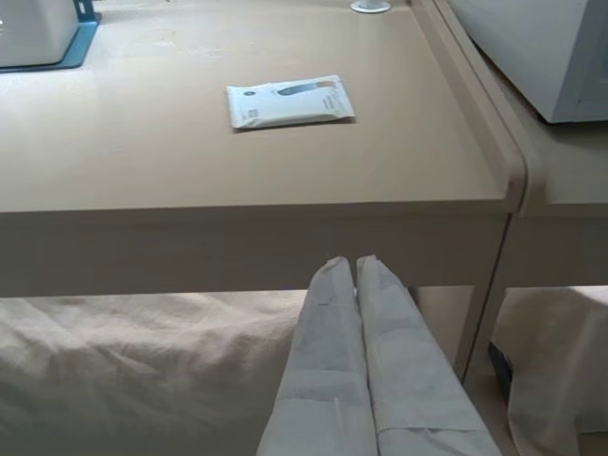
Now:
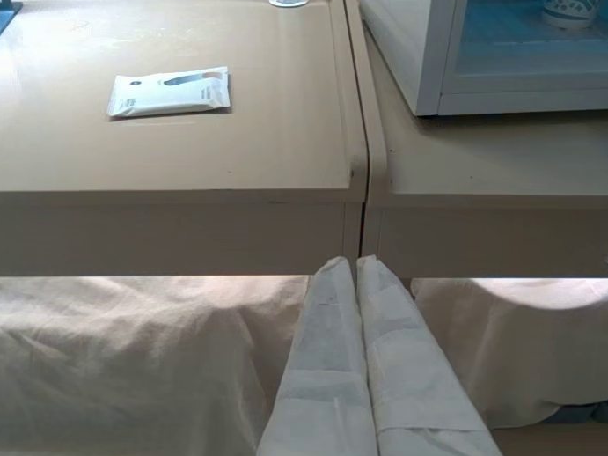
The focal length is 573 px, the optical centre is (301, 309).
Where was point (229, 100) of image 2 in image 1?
[352, 110]
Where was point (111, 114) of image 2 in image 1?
[235, 126]
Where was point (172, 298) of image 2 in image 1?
[263, 310]
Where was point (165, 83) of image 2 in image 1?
[280, 93]
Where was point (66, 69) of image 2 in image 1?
[170, 81]
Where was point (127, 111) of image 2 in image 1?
[251, 122]
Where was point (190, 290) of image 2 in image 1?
[281, 301]
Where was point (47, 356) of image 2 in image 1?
[136, 372]
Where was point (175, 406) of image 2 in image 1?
[266, 419]
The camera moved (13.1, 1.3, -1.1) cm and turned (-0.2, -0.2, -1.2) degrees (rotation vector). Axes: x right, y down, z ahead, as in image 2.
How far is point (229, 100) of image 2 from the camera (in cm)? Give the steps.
Same point in image 1: (352, 110)
Lens distortion: small
With the camera's turn undone = (352, 110) rotated by (0.2, 0.2, 1.2) degrees = (358, 109)
Shift in x = 358 - 229 = 129 px
Pixels from centre = 358 - 301 = 57 px
Depth = (focal length · move right - pixels from centre · move ahead) / shift = (573 · 13.1 - 57 · (-1.1)) / 129 = (7506.3 - (-62.7)) / 129 = 7569 / 129 = 58.7 cm
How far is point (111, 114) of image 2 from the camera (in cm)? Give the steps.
Same point in image 1: (235, 126)
Lens distortion: small
With the camera's turn undone = (235, 126) rotated by (0.2, 0.2, 1.2) degrees = (241, 123)
Shift in x = 241 - 111 = 130 px
Pixels from centre = 241 - 301 = -60 px
Depth = (focal length · move right - pixels from centre · move ahead) / shift = (573 · 13.1 - (-60) · (-1.1)) / 130 = (7506.3 - 66) / 130 = 7440.3 / 130 = 57.2 cm
